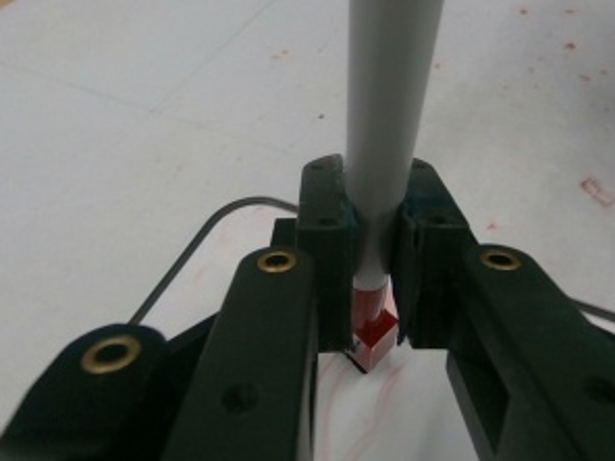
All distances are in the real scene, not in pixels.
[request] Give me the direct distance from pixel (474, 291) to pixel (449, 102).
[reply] 15.8 centimeters
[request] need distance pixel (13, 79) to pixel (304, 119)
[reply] 15.6 centimeters
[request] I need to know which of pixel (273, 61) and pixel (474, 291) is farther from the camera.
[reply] pixel (273, 61)
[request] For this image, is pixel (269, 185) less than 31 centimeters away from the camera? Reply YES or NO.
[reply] YES
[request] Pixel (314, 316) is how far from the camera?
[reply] 7.1 centimeters
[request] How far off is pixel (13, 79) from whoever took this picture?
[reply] 24.2 centimeters
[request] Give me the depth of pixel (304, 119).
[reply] 20.6 centimeters
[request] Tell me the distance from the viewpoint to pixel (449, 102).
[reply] 20.6 centimeters
